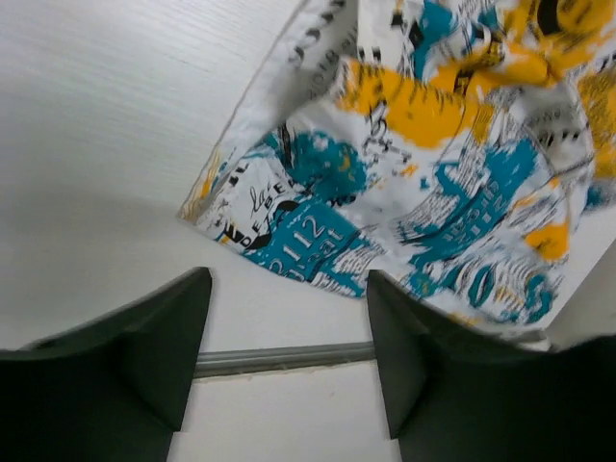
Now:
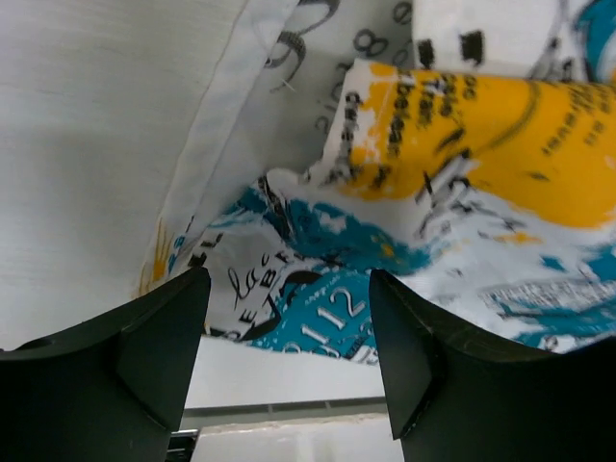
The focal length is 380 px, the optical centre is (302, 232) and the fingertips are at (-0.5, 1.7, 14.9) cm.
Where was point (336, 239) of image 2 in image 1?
[320, 156]
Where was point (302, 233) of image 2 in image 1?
[301, 155]
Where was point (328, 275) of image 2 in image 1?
[303, 204]
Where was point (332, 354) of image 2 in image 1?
[299, 278]
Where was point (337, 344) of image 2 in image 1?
[304, 264]
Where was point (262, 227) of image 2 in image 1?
[273, 160]
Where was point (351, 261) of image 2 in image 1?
[319, 191]
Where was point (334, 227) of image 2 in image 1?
[321, 146]
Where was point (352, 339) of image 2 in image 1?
[314, 260]
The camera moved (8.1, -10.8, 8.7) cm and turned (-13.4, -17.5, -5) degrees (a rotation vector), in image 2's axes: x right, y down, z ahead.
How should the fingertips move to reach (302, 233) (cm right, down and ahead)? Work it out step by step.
In image 1: (301, 155)
Lens distortion: small
With the camera's turn undone = (301, 155) rotated by (13.4, 17.5, 5) degrees = (438, 54)
Disparity in y = 54 − 233 = -179 px
Pixels from centre = 54 − 232 = -178 px
Depth = (focal length × move down − pixels from centre × move ahead) ÷ disparity = (380 × (-10.8) − (-178) × 8.7) ÷ (-179) = (-4104 − (-1548.6)) ÷ (-179) = -2555.4 ÷ (-179) = 14.3 cm
Right of the camera = (x − centre x) × depth ÷ focal length = (302 − 302) × 14.3 ÷ 380 = 0.0 cm
Down from the camera = (y − centre y) × depth ÷ focal length = (233 − 232) × 14.3 ÷ 380 = 0.0 cm
From the fingertips = (right, down, depth) − fingertips = (0.0, 0.0, 14.3) − (-0.5, 1.7, 14.9) = (0.5, -1.7, -0.6) cm
If I closed now, would that point be between the fingertips? maybe
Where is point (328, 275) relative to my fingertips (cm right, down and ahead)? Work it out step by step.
In image 1: (303, 204)
Lens distortion: small
With the camera's turn undone = (303, 204) rotated by (13.4, 17.5, 5) degrees = (433, 112)
Disparity in y = 112 − 275 = -163 px
Pixels from centre = 112 − 232 = -120 px
Depth = (focal length × move down − pixels from centre × move ahead) ÷ disparity = (380 × (-10.8) − (-120) × 8.7) ÷ (-163) = (-4104 − (-1044)) ÷ (-163) = -3060 ÷ (-163) = 18.8 cm
Right of the camera = (x − centre x) × depth ÷ focal length = (328 − 302) × 18.8 ÷ 380 = 1.3 cm
Down from the camera = (y − centre y) × depth ÷ focal length = (275 − 232) × 18.8 ÷ 380 = 2.1 cm
From the fingertips = (right, down, depth) − fingertips = (1.3, 2.1, 18.8) − (-0.5, 1.7, 14.9) = (1.8, 0.4, 3.9) cm
If I closed now, would that point be between the fingertips? no
